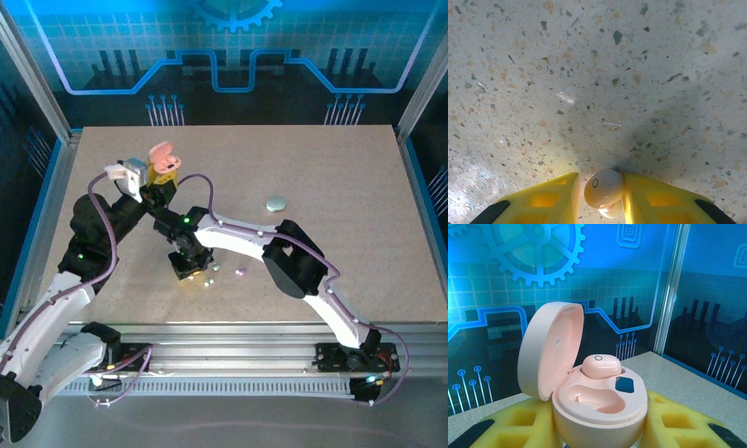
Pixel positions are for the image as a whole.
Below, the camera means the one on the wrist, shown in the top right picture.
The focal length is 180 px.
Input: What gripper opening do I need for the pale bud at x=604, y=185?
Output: around 1.8 cm
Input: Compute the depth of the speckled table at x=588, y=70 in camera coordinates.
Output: around 7.2 cm
